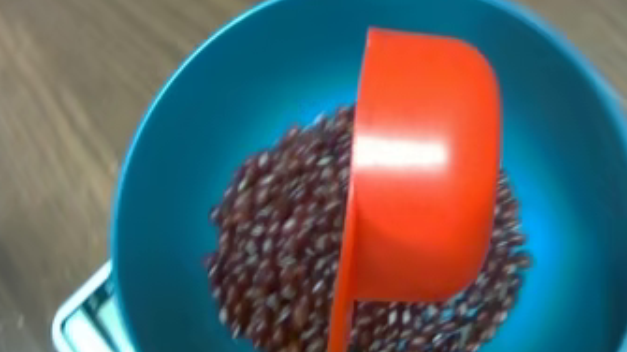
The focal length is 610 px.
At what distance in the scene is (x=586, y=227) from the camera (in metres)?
0.204

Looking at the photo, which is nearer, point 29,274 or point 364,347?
point 364,347

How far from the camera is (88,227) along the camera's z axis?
1.041ft

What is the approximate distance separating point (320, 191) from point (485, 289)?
0.074 metres

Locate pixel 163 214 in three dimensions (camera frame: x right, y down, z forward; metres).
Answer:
(-0.054, 0.014, 0.225)

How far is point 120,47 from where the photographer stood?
1.126 feet

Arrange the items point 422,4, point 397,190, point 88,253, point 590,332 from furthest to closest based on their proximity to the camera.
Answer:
point 88,253, point 422,4, point 590,332, point 397,190

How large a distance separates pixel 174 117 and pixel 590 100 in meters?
0.139

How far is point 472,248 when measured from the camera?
0.123 metres

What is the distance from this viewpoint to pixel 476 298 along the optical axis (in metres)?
0.228

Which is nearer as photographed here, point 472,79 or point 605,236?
point 472,79

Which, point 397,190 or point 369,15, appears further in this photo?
point 369,15

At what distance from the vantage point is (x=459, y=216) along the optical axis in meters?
0.120

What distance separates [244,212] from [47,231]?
0.443 ft

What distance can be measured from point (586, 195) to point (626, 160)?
0.029 metres

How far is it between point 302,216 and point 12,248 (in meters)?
0.174

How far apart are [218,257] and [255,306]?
2.4cm

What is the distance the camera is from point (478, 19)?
20.6 centimetres

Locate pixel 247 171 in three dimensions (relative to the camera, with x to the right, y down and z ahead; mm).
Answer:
(-26, -2, 250)

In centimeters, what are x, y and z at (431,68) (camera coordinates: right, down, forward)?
(2.5, -2.3, 12.7)

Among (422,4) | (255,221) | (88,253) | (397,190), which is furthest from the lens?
(88,253)

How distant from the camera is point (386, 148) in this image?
11.9 cm

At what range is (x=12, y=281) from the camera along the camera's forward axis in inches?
12.47
